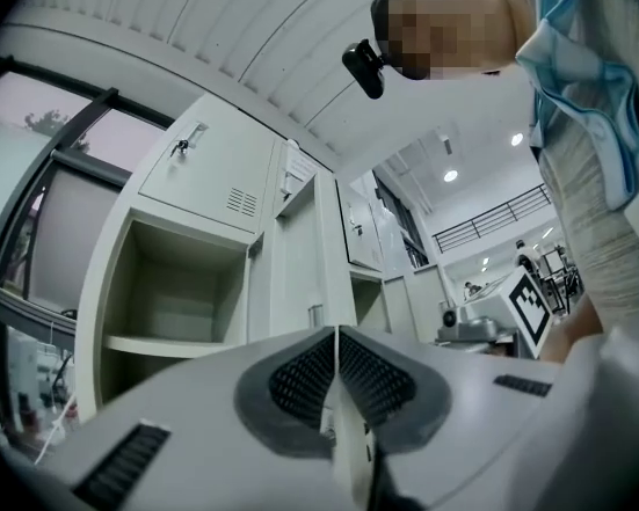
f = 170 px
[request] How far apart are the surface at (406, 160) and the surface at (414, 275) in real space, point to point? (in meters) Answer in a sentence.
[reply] Taking depth into account, the surface at (406, 160) and the surface at (414, 275) are 4.869m apart.
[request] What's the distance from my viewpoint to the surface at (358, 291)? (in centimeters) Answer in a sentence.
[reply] Along the camera's viewing axis, the surface at (358, 291) is 85.6cm out.
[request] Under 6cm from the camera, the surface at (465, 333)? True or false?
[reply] False.
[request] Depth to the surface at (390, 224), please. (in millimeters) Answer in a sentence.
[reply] The surface at (390, 224) has a depth from the camera of 1170mm.
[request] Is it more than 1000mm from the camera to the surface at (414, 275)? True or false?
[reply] False.
